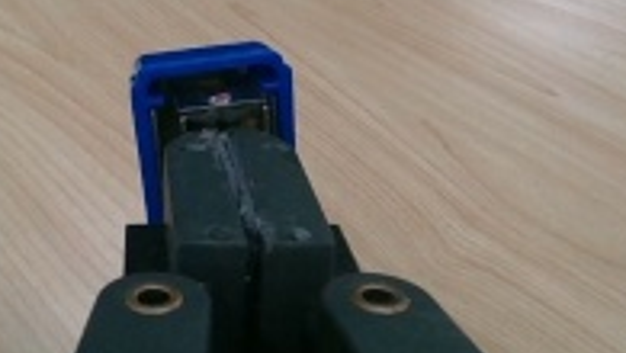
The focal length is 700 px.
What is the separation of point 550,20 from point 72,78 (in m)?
0.23

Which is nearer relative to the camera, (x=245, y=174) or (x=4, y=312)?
(x=245, y=174)

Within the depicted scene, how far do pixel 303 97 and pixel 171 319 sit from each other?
0.791 ft

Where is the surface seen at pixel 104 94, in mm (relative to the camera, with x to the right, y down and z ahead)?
(-90, -35, 291)

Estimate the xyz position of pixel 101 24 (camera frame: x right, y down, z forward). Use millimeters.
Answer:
(-103, -75, 326)

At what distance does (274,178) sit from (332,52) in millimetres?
248

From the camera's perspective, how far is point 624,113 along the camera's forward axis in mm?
319

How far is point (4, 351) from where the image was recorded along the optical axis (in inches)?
7.90

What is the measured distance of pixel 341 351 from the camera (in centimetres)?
6.7

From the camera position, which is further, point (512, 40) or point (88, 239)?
point (512, 40)

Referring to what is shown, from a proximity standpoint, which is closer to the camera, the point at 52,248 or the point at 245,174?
the point at 245,174

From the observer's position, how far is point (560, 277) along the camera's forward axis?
251 mm

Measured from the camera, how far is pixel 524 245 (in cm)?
26.0

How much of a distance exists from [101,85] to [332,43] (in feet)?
0.36

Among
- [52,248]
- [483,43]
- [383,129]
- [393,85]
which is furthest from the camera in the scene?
[483,43]

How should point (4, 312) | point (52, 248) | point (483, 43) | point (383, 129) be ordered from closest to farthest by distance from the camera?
point (4, 312) < point (52, 248) < point (383, 129) < point (483, 43)

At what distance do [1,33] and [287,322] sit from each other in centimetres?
29.1

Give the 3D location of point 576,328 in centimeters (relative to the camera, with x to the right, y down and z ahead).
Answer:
(7.9, 4.7, 23.8)

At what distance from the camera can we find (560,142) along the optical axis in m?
0.30

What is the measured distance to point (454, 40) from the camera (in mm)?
346

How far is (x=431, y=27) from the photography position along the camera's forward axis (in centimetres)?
35.2

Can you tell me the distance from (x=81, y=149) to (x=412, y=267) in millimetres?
131

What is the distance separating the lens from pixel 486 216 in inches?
10.53
